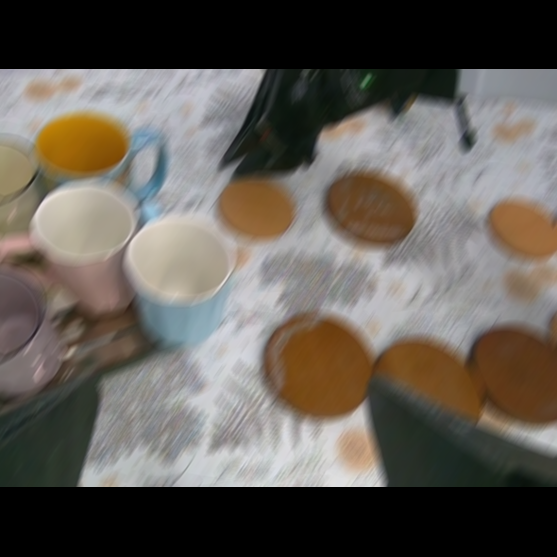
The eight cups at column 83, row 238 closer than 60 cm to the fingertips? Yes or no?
yes
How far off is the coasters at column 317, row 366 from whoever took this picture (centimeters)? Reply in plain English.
It's about 44.6 cm away.
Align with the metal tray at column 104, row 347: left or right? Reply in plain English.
Left, no doubt.
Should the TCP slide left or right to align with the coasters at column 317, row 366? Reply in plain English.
For the coasters at column 317, row 366, it's right.
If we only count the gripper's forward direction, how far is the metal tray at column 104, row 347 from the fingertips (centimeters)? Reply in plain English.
Roughly 18.7 cm.
